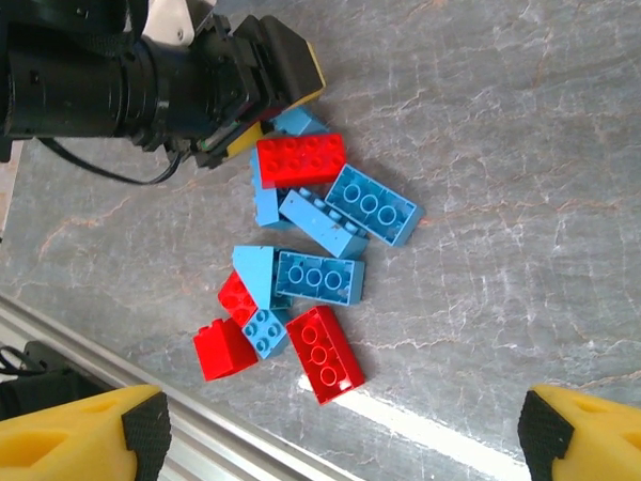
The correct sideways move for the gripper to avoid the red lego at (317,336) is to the right.
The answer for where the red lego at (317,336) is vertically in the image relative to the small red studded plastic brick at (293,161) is down.
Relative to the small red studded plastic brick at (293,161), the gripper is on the right.
